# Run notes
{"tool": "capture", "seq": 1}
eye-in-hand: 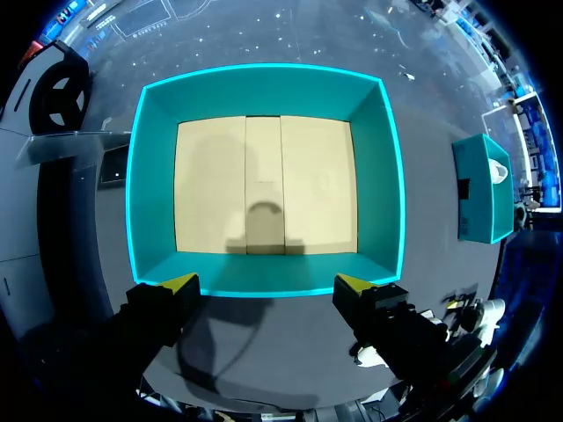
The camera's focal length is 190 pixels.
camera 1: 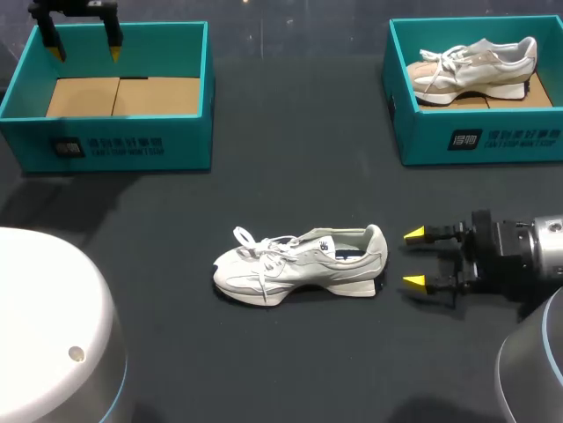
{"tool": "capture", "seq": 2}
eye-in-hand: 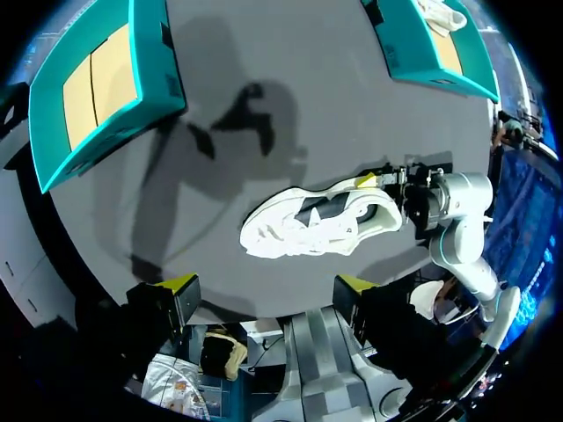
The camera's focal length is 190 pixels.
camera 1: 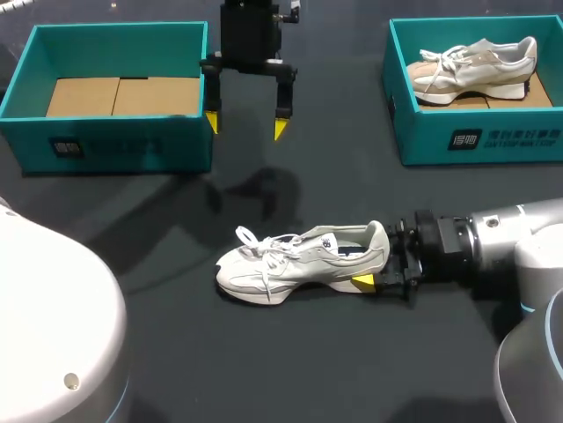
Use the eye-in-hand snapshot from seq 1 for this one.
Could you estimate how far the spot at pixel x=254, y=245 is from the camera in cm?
about 33 cm

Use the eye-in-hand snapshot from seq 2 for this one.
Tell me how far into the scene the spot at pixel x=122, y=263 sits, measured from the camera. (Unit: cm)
about 40 cm

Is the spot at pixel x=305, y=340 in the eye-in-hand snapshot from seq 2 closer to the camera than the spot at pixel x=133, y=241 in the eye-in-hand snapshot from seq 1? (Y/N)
N

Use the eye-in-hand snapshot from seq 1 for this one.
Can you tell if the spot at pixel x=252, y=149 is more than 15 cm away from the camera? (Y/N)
Y

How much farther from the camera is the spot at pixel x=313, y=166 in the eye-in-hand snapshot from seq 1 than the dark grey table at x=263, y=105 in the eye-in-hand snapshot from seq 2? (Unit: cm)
6 cm

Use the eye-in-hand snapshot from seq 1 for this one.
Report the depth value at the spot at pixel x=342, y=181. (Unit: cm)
about 34 cm

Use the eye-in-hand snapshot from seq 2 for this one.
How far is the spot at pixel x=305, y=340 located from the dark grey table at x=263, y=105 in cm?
about 89 cm

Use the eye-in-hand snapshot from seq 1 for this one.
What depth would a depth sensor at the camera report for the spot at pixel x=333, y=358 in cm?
about 35 cm

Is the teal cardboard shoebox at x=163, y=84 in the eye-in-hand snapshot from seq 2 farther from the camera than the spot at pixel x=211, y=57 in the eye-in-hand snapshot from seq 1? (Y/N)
N

